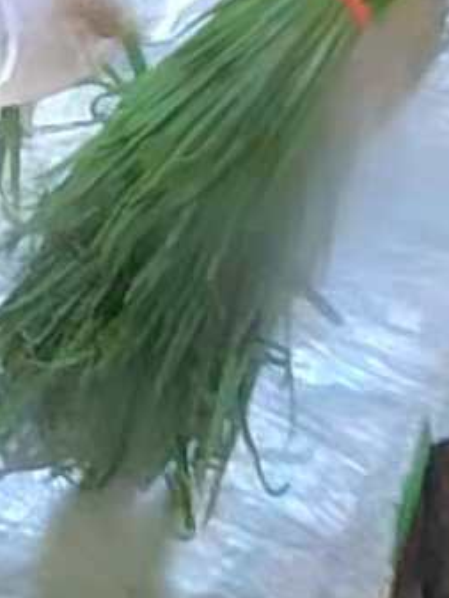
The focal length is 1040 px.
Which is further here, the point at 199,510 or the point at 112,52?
the point at 112,52

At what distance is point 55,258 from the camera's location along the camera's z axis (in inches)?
28.01

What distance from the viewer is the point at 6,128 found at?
78.1 centimetres

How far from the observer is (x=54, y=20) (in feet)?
1.619

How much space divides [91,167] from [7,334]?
0.130 metres

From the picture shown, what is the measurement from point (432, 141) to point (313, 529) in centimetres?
30.8

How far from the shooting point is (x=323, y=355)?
76.0 centimetres

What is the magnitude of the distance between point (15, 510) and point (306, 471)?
0.202 meters

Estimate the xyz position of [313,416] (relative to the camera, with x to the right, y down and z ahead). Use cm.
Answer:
(6.1, 8.1, 74.5)

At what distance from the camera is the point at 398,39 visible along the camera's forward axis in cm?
84.0

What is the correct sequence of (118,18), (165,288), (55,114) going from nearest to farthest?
(118,18)
(165,288)
(55,114)

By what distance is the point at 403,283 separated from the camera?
2.546 feet

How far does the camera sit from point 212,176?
0.697 meters

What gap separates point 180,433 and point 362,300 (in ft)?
0.557

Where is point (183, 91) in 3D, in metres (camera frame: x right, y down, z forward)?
(-0.028, -0.144, 0.713)

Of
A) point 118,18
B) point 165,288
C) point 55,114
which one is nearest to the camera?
point 118,18

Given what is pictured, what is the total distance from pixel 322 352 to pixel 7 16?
0.378m

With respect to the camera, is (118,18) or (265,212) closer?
(118,18)

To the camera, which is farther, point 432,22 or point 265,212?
point 432,22

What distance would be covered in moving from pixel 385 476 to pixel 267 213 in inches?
7.52

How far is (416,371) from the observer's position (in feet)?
2.437

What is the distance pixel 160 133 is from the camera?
70.4cm

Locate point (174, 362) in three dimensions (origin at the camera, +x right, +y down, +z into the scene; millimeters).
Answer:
(-33, 42, 698)
